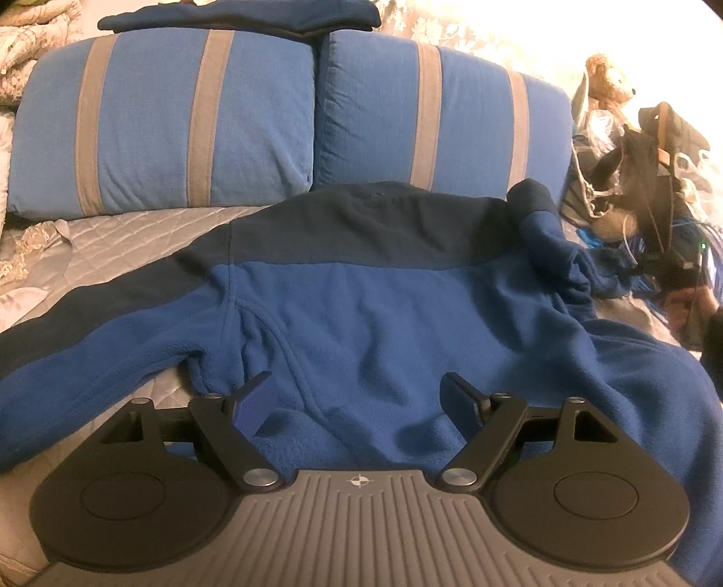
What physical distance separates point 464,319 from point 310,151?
346 millimetres

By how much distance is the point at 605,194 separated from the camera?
57.2 cm

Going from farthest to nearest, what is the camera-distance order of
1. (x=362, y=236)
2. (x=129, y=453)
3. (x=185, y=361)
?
(x=362, y=236) → (x=185, y=361) → (x=129, y=453)

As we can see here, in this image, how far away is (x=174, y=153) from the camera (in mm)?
399

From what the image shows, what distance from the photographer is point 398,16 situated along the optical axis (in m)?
0.474

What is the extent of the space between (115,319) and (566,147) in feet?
2.711

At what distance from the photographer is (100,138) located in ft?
1.099

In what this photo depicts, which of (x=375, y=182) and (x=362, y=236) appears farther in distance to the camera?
(x=375, y=182)

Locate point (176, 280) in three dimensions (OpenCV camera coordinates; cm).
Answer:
(-19.6, -2.4, 32.3)

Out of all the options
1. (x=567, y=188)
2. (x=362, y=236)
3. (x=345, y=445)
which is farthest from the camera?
(x=567, y=188)

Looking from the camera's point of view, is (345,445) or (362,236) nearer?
(345,445)

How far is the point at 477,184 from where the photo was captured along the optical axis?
56.0 cm

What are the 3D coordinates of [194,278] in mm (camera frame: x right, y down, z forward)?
(-174, -25, 322)

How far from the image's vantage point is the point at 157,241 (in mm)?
394

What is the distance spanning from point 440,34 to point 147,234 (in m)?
0.655

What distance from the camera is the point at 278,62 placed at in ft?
1.353

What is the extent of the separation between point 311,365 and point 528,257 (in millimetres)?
308

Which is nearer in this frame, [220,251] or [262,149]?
[220,251]

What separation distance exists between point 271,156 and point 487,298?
358 millimetres

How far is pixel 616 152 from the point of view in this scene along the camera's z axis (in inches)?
21.30

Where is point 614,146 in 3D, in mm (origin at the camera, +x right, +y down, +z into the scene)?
(593, -363, 556)

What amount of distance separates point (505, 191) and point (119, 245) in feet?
2.158

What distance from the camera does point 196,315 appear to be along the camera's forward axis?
0.270m
